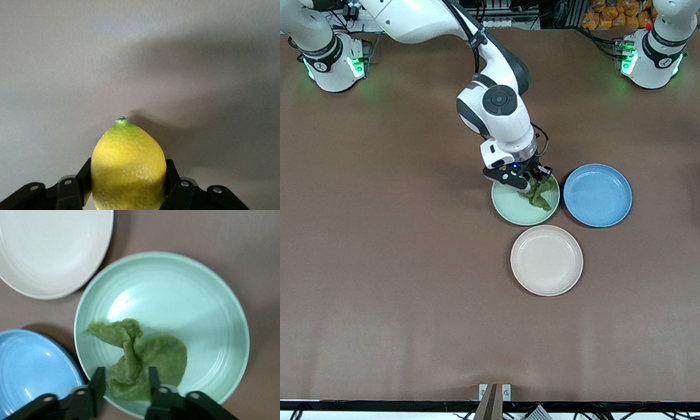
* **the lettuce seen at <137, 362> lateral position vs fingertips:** right: 1 cm
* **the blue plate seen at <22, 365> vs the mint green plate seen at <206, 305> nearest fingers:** the mint green plate
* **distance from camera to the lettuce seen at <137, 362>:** 21 cm
